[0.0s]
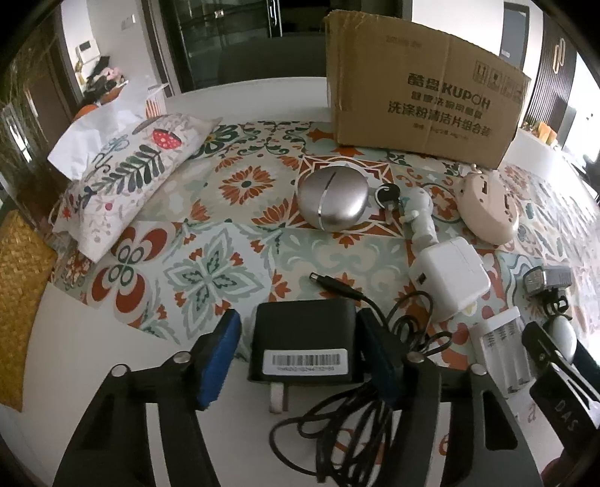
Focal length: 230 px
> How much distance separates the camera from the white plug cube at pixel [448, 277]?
around 11.1cm
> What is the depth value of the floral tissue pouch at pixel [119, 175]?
around 16.0cm
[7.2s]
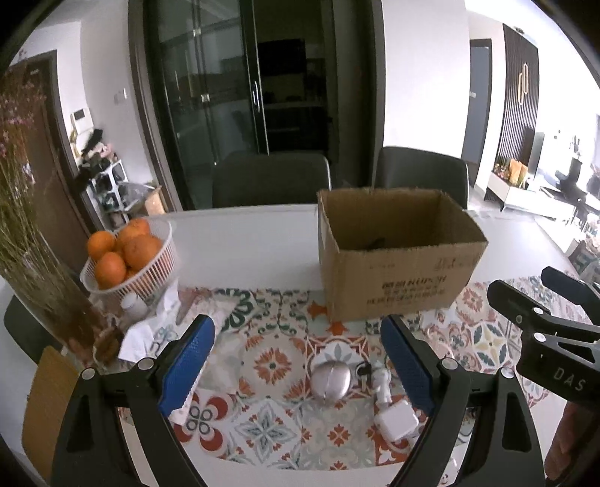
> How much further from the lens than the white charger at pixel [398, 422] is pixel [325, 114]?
around 116.8cm
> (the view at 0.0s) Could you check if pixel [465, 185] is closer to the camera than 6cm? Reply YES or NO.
NO
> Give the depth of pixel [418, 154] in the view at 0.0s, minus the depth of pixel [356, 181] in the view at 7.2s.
-139.5cm
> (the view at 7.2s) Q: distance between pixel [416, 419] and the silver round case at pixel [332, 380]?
around 12.1cm
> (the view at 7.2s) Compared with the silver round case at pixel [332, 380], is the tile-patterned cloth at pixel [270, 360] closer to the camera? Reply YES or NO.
NO
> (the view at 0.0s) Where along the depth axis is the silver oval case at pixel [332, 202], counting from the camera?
around 15.3cm
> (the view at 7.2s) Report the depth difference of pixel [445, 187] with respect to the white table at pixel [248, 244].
around 18.1cm
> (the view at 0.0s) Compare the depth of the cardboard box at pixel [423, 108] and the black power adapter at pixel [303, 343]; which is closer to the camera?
the black power adapter
